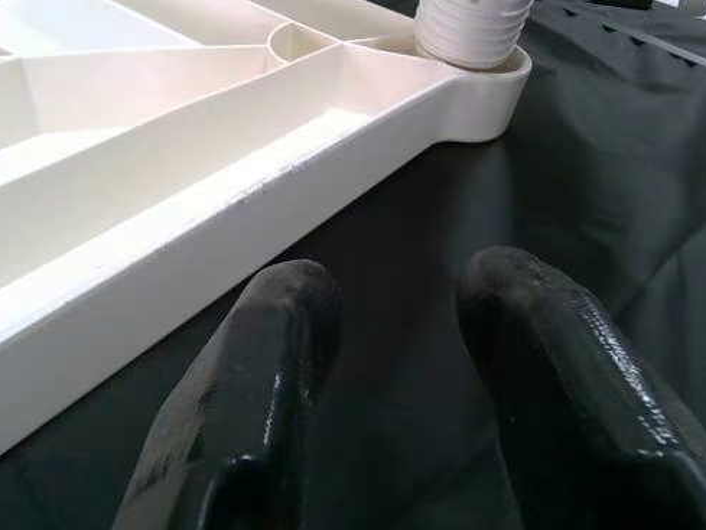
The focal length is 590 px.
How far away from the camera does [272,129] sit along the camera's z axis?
235 mm

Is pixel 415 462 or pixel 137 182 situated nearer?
pixel 415 462

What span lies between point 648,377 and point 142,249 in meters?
0.112

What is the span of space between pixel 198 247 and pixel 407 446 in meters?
0.073

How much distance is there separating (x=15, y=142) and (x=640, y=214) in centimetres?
24.9

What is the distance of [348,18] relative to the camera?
0.297 metres

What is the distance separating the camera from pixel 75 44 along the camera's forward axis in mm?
273

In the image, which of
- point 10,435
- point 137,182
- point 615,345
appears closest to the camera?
point 615,345

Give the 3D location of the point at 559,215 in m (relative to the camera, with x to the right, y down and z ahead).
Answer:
(0.084, -0.020, 0.239)

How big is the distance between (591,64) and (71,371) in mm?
358

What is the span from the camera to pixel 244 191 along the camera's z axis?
0.525 feet

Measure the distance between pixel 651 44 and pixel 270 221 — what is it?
375mm

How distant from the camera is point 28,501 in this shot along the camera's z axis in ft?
0.413

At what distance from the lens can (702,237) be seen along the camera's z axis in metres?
0.246

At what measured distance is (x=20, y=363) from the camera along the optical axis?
0.405ft

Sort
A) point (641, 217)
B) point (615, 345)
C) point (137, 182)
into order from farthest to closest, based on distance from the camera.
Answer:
1. point (641, 217)
2. point (137, 182)
3. point (615, 345)

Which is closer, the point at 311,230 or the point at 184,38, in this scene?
the point at 311,230

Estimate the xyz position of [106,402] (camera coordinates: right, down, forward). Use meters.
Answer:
(-0.060, 0.034, 0.145)

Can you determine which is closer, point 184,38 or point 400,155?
point 400,155

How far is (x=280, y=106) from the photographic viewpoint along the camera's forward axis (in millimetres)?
234

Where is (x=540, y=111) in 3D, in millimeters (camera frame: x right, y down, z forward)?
(100, -81, 311)

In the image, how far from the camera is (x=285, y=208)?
179 mm

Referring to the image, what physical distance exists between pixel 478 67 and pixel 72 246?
18.2 cm
